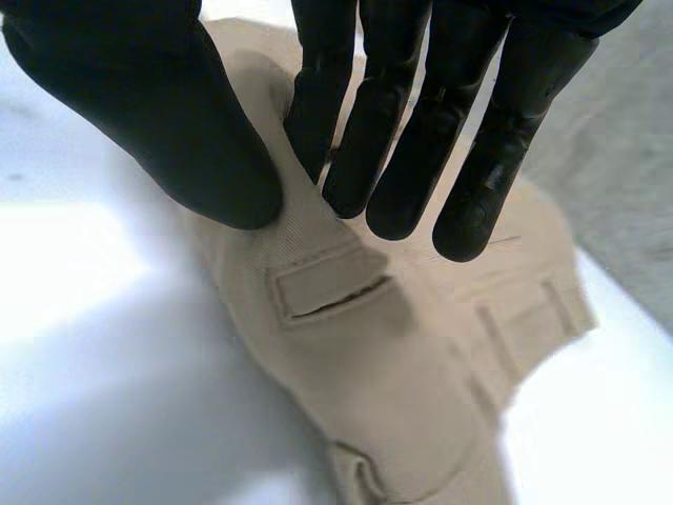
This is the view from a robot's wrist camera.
### depth from camera for point (620, 226)
598 millimetres

### depth from camera for point (664, 382)
498 millimetres

### depth from camera for point (604, 423)
419 millimetres

### depth from camera for point (579, 109)
618 millimetres

